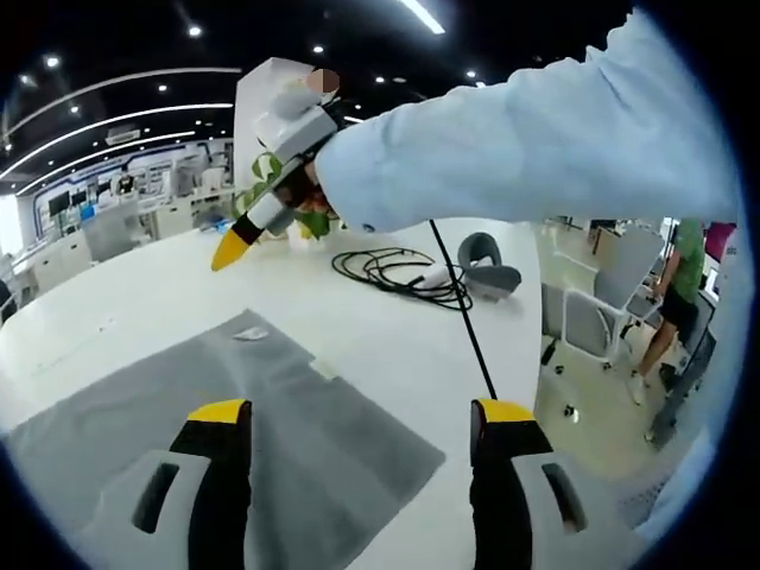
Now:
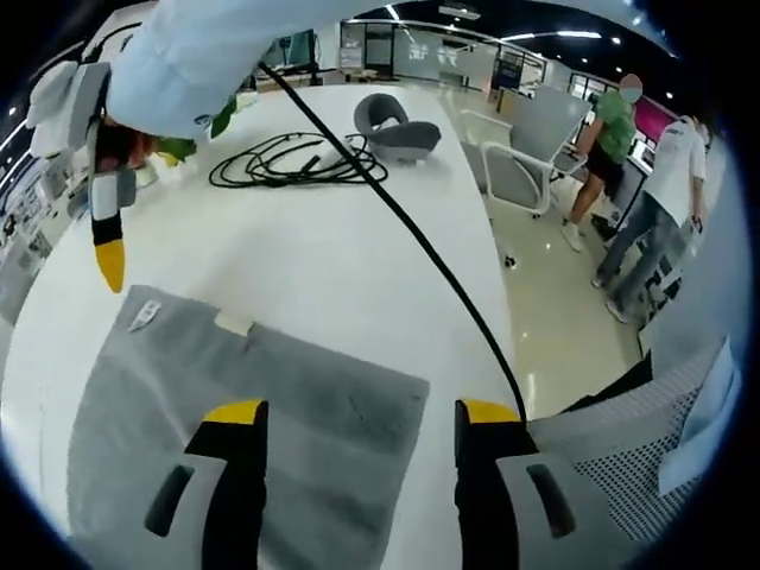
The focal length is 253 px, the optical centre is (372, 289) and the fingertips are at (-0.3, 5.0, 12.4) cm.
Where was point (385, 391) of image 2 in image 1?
[411, 449]
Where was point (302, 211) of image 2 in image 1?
[400, 316]
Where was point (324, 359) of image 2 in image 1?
[379, 416]
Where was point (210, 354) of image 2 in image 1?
[295, 381]
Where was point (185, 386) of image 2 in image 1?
[265, 392]
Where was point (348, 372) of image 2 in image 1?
[391, 429]
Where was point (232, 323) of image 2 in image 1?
[322, 369]
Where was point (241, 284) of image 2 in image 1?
[338, 348]
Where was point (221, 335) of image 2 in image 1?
[309, 373]
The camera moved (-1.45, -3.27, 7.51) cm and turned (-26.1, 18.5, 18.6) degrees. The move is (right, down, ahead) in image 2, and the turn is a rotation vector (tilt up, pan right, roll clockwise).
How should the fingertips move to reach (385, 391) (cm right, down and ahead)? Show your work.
In image 1: (411, 449)
Lens distortion: too large to triangulate
Depth by eye ≈ 16.6 cm
Right of the camera ≈ 0.9 cm
Down from the camera ≈ 7.1 cm
Offset = (right, down, depth) - fingertips = (0.9, 7.1, 16.6) - (-0.3, 5.0, 12.4) = (1.2, 2.1, 4.2) cm
Would the fingertips close on that exact spot? no
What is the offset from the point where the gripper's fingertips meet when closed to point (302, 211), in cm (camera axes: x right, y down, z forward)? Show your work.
In image 1: (400, 316)
Lens distortion: too large to triangulate
Depth by eye ≈ 28.8 cm
Right of the camera ≈ -8.5 cm
Down from the camera ≈ -9.3 cm
Offset = (right, down, depth) - fingertips = (-8.5, -9.3, 28.8) - (-0.3, 5.0, 12.4) = (-8.2, -14.3, 16.4) cm
Would the fingertips close on that exact spot? no
